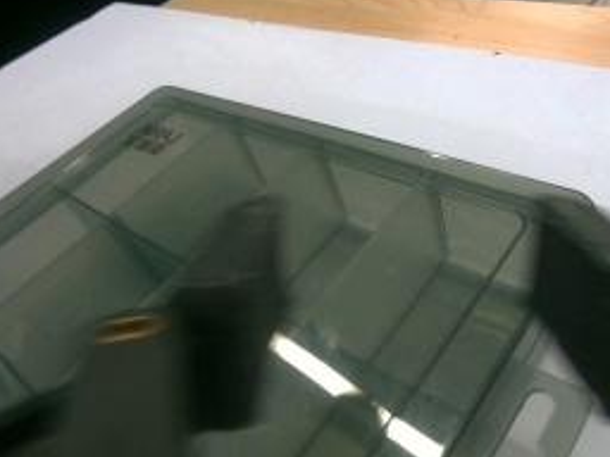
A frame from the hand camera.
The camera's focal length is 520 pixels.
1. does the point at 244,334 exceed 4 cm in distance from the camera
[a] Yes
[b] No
a
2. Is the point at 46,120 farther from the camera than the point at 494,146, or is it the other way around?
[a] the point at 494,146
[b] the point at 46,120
b
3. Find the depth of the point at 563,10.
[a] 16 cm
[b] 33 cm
b
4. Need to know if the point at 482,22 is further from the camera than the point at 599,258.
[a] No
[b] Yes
b
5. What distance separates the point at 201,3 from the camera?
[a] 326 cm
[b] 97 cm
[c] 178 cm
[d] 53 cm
d
